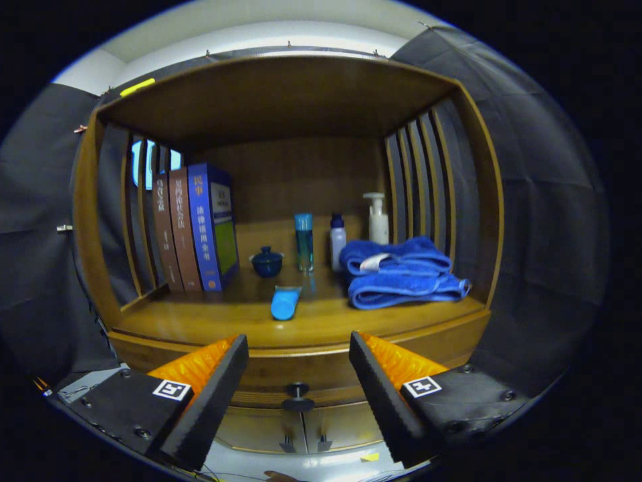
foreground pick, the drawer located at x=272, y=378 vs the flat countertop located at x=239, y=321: the drawer
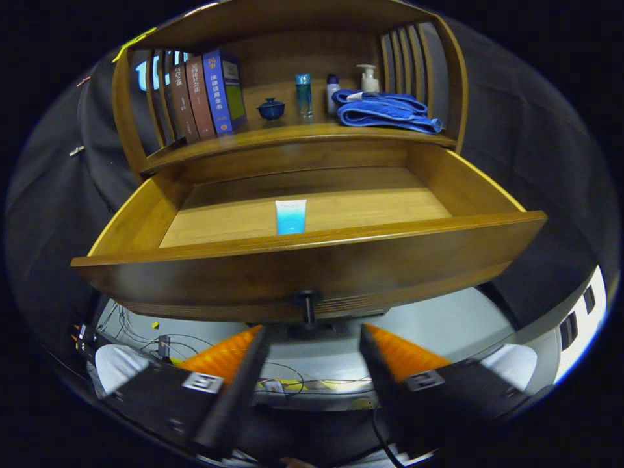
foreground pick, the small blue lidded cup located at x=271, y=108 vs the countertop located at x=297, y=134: the countertop
